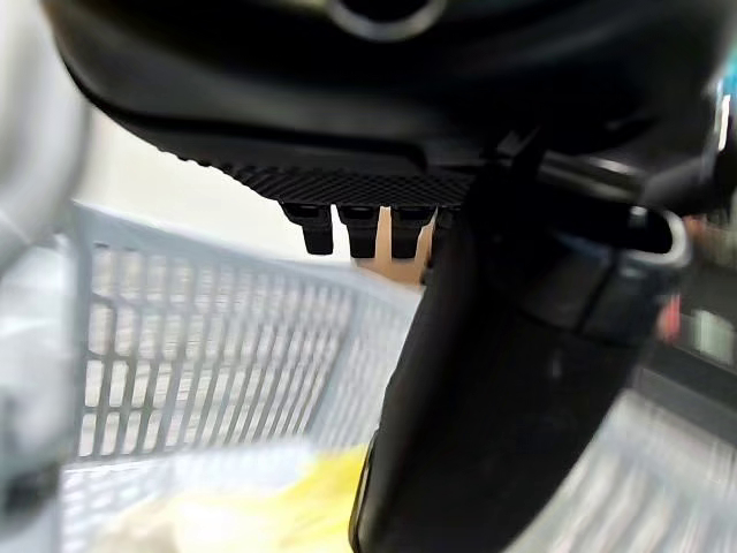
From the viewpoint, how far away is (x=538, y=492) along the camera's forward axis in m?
0.064

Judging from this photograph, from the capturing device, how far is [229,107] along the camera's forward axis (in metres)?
0.053

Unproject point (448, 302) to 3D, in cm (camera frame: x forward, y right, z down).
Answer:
(5.8, 1.0, 0.2)

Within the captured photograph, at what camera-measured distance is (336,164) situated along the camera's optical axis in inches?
2.60

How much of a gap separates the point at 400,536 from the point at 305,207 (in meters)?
0.100

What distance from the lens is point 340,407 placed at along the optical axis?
0.361m

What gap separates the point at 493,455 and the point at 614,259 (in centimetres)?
3.9

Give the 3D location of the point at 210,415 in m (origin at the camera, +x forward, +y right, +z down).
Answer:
(0.316, -0.160, 0.112)

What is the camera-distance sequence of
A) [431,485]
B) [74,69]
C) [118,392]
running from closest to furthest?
[74,69] < [431,485] < [118,392]

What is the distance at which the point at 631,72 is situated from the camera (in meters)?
0.043

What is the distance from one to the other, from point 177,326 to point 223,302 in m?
0.038

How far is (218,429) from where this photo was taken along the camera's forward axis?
1.067 feet

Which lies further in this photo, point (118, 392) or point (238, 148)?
point (118, 392)

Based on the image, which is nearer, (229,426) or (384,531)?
(384,531)

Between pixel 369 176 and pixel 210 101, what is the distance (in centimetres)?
3.1

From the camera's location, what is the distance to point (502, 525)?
0.228ft

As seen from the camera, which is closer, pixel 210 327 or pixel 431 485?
pixel 431 485

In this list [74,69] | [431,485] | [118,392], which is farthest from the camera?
[118,392]

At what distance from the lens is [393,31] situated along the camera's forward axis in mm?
41

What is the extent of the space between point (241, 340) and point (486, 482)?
28.1 centimetres

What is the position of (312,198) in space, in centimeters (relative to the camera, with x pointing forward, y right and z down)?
(9.1, -1.9, -2.4)

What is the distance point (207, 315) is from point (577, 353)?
0.289 m

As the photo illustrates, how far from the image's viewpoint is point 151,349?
27.1cm
